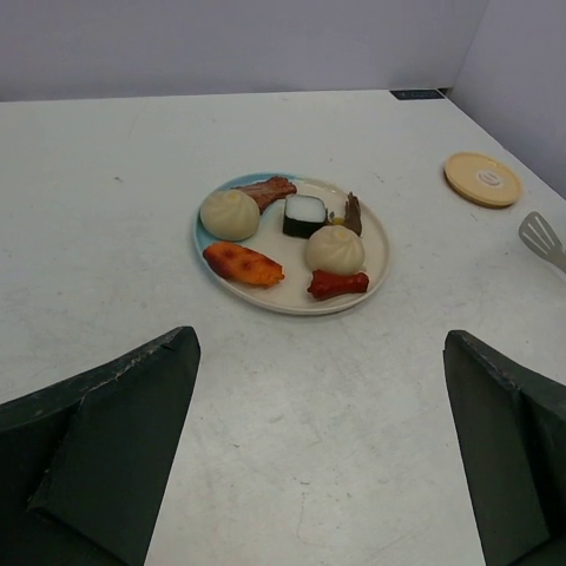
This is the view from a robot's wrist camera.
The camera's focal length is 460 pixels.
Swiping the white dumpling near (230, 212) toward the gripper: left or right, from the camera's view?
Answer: right
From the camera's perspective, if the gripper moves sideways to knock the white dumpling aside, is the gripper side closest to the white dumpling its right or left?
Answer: left
